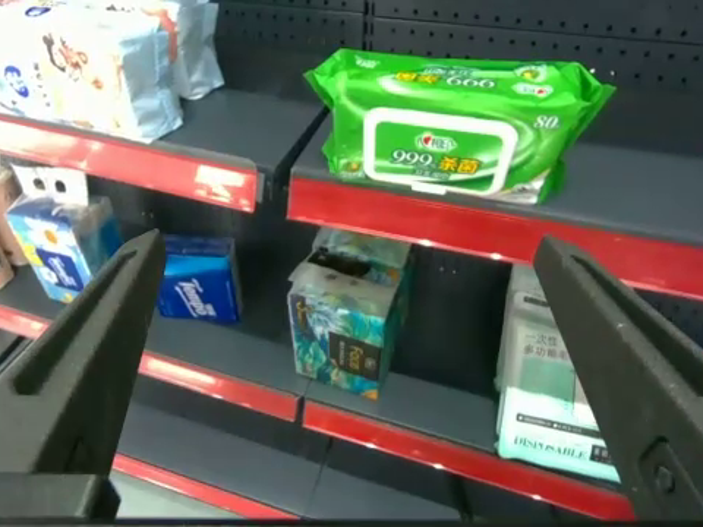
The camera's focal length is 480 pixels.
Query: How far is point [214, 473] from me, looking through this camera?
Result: It's about 1120mm away.
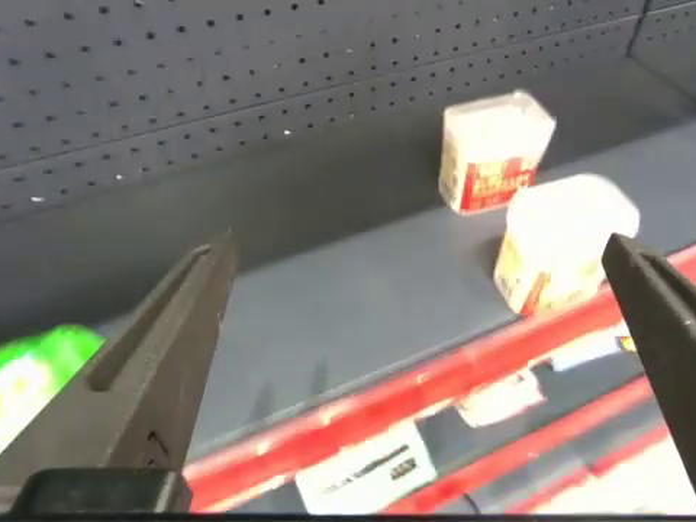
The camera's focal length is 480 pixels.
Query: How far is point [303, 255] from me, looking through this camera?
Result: It's about 438mm away.
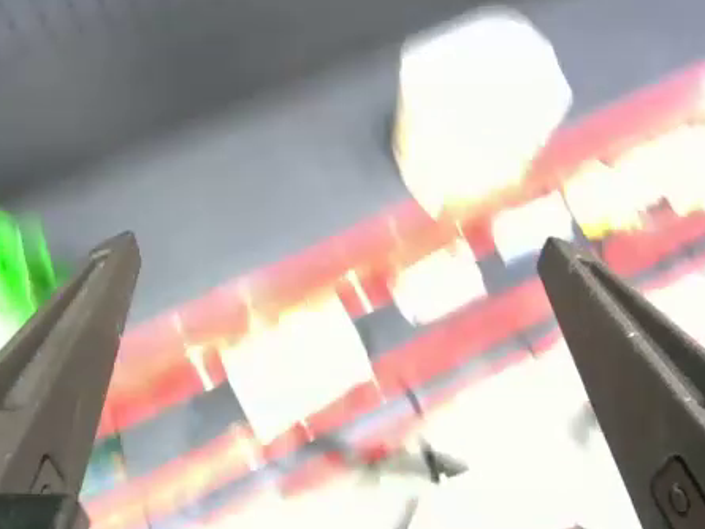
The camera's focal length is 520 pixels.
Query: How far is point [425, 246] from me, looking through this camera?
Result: It's about 383mm away.
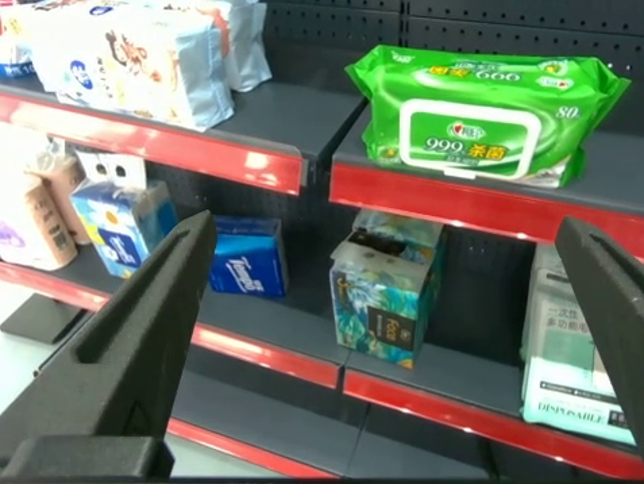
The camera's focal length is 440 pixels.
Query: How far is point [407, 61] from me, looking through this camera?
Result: It's about 398mm away.
